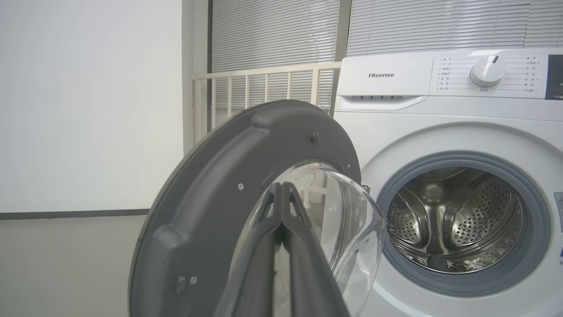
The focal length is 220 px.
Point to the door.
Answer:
(211, 211)

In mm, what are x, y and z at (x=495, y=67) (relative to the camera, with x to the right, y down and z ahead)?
(419, -203, 400)

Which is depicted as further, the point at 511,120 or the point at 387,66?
the point at 387,66

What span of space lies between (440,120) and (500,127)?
0.102 m

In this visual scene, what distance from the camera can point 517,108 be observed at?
0.380m

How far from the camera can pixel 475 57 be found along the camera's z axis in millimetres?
424

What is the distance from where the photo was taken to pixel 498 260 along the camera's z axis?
45.7 cm

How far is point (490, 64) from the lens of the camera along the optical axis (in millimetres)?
405

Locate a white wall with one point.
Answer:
(88, 110)

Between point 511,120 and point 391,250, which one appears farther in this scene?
point 391,250

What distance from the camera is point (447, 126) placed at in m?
0.452

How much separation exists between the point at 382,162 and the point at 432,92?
0.188m

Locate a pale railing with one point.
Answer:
(267,72)

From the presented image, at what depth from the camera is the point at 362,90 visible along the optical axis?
562 mm

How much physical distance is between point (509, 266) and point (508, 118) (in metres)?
0.318

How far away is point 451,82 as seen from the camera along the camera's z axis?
448 millimetres

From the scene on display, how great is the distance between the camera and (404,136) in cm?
50.1

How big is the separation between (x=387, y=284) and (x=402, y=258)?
0.086 meters

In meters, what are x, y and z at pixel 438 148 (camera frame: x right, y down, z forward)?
(0.347, -0.047, 0.470)
